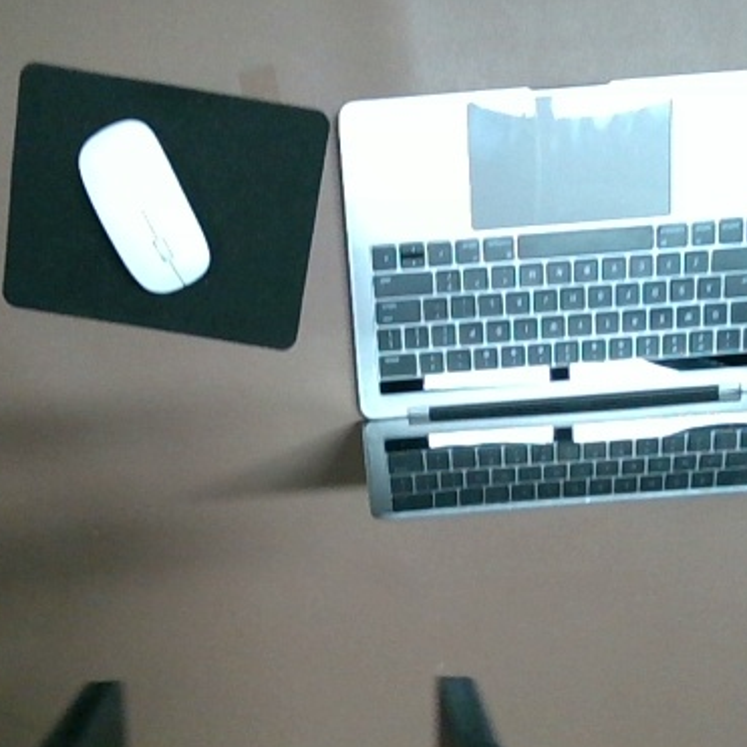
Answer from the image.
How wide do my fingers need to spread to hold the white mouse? roughly 55 mm
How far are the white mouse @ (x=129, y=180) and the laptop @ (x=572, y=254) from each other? Looks like 298 mm.
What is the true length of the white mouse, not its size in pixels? 112 mm end to end.
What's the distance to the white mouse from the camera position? That's 502 mm.
